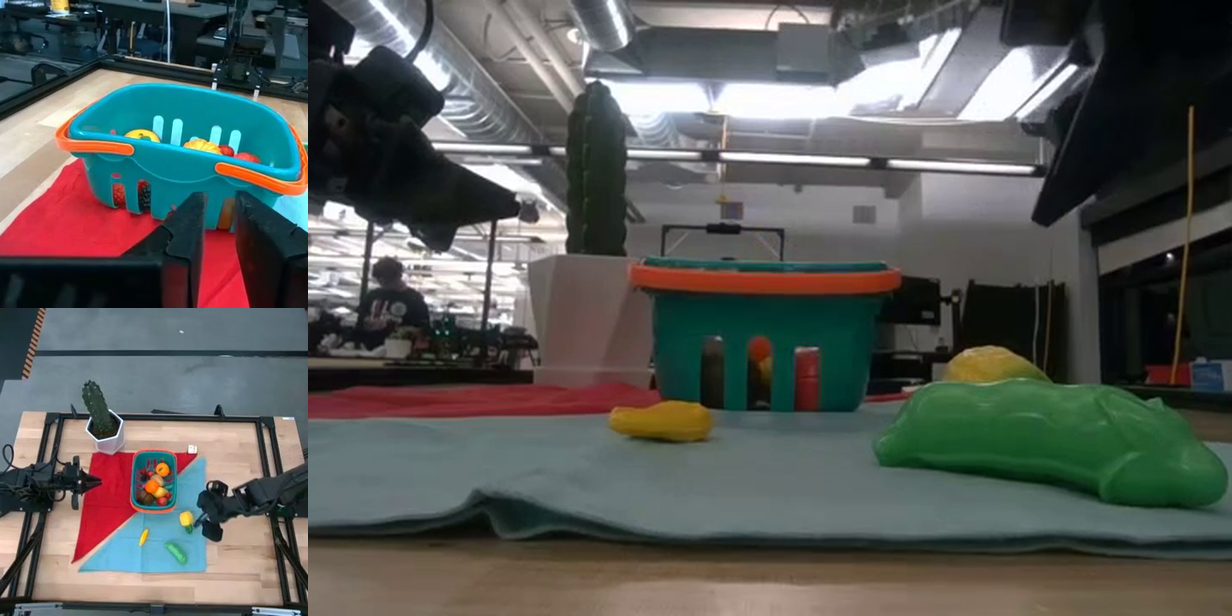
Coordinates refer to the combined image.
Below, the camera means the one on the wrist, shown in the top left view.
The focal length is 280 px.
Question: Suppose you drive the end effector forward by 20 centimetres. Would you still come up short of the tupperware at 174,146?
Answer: No.

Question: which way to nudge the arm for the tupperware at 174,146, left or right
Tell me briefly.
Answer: Compared with the jaws, the tupperware at 174,146 is off to the left.

